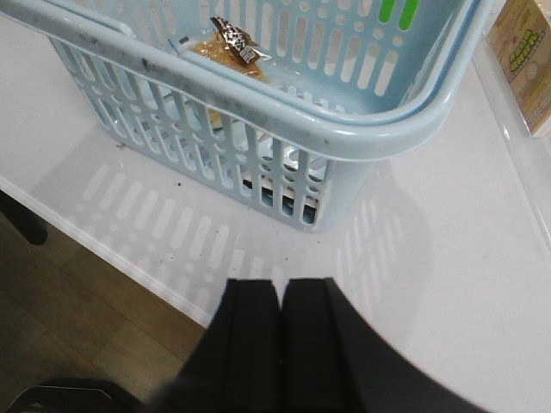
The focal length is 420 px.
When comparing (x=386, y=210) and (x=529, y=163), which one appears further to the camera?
(x=529, y=163)

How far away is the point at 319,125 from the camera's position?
0.208 m

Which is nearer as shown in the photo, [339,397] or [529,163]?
[339,397]

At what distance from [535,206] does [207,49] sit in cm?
35.1

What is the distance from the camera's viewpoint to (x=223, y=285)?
1.181 ft

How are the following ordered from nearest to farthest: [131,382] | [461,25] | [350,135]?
[350,135] → [461,25] → [131,382]

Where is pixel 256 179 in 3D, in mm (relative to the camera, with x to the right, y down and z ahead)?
(-12, -13, 332)

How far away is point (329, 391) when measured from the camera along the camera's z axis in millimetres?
74

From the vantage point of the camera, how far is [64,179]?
0.405 metres

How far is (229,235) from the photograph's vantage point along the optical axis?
382mm

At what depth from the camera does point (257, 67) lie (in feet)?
1.365

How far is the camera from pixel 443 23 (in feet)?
1.095

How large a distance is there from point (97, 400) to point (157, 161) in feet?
2.856

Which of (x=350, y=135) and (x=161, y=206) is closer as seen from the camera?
(x=350, y=135)

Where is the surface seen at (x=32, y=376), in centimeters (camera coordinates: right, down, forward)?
(-59.7, 44.7, 106.1)

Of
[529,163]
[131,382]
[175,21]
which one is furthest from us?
[131,382]

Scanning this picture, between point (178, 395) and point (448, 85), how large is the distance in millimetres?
212

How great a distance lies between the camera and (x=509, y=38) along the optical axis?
476mm

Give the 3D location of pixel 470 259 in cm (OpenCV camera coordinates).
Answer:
(17.6, 5.6, 38.0)

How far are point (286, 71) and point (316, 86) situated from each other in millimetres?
38

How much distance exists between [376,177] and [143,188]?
22.7 centimetres

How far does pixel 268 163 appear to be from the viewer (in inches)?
11.86
